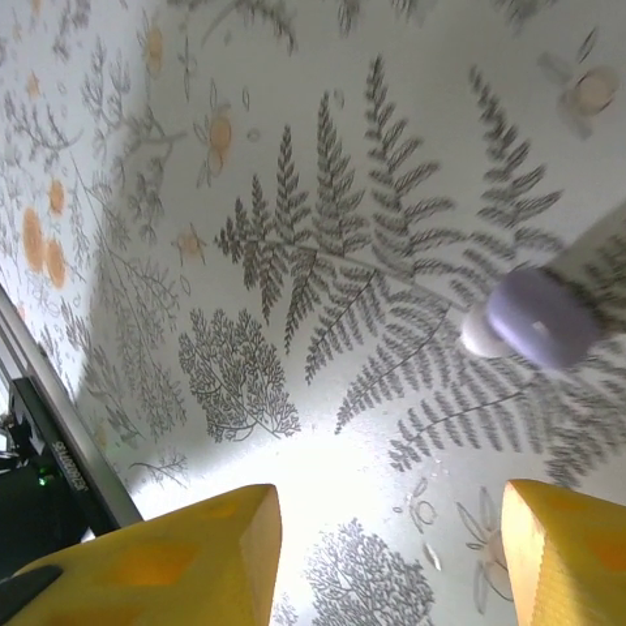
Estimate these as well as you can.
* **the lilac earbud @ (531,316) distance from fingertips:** 43 millimeters
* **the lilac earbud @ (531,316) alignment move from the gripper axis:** right 26 millimeters and up 32 millimeters
